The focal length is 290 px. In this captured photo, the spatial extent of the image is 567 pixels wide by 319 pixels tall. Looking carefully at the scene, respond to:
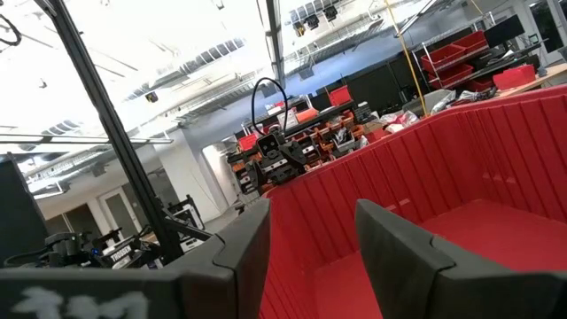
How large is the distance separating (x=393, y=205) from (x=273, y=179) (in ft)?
0.76

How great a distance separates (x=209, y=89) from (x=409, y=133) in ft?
14.49

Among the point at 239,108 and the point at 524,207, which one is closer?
the point at 524,207

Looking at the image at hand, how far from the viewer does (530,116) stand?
37.3 cm

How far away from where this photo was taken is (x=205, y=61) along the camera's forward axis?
3750mm

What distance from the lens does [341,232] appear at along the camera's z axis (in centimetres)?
53.7

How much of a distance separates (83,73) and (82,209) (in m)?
5.20

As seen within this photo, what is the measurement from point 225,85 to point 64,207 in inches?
133.98

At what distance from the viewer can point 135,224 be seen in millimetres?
4943

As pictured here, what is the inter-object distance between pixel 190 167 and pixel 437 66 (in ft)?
14.22

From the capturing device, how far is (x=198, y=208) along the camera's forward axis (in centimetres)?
525.1

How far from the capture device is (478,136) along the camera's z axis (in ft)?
1.54

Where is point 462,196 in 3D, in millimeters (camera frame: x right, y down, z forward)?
(328, 65, 525)

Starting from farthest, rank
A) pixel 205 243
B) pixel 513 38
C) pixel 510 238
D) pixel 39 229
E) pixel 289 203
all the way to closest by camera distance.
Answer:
1. pixel 513 38
2. pixel 39 229
3. pixel 289 203
4. pixel 510 238
5. pixel 205 243

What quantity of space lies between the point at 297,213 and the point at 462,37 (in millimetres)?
4863

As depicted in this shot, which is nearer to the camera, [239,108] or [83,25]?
[83,25]

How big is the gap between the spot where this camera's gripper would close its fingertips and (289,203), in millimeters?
431

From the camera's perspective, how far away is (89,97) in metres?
0.68

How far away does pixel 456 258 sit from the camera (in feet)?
0.20

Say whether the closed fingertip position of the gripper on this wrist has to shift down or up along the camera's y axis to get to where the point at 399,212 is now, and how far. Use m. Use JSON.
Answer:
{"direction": "down", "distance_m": 0.077}

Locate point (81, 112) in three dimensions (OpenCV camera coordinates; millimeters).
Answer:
(-2674, -629, 3754)

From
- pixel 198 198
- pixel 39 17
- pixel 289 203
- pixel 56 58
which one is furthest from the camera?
pixel 198 198

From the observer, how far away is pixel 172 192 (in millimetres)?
5189

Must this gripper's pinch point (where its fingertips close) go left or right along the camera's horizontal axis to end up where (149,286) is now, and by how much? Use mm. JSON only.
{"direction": "left", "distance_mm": 27}

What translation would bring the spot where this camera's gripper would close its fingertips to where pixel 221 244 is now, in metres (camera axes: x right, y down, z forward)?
(-0.026, 0.002, -0.039)

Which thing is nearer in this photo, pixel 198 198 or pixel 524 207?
pixel 524 207

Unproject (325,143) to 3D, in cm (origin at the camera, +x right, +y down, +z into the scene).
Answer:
(32.5, -13.8, 226.7)
